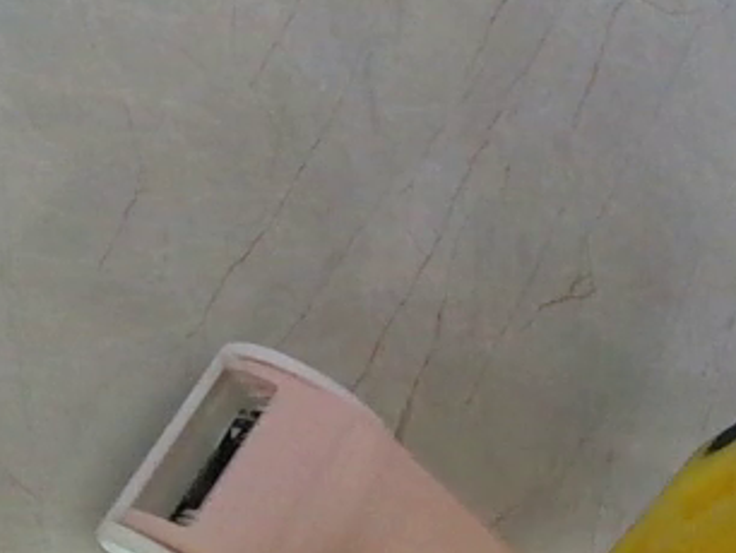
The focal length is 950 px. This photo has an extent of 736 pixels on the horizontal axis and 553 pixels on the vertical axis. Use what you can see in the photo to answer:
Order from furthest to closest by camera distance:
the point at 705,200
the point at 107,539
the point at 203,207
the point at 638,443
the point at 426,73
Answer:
the point at 705,200, the point at 638,443, the point at 426,73, the point at 203,207, the point at 107,539

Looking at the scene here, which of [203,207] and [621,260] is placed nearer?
[203,207]

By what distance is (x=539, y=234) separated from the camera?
0.172m

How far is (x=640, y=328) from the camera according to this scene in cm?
19.0

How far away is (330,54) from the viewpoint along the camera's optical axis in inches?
5.65

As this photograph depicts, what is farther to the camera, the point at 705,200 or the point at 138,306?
the point at 705,200

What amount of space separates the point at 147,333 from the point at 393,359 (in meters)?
0.042

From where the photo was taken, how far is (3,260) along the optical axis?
0.111 m

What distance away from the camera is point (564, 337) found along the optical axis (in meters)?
0.175

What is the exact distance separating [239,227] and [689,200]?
0.114 m

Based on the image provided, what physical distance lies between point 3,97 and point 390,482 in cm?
6.4

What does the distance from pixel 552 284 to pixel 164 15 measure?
85mm

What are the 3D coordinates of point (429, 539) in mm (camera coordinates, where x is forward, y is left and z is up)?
(108, -7, -30)

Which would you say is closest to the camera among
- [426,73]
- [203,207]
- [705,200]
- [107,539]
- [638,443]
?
[107,539]

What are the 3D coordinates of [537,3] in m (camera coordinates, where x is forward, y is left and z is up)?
(0.176, -0.032, 0.051)

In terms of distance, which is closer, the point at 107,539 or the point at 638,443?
the point at 107,539

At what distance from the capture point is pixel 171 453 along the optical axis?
116 mm

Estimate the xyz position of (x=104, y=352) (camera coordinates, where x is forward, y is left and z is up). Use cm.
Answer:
(11.8, 3.3, -0.9)

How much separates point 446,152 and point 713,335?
0.284ft

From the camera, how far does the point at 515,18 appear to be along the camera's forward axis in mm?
171

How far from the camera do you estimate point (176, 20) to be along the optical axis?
5.02 inches

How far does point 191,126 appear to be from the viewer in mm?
128

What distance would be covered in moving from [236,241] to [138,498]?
0.038 metres
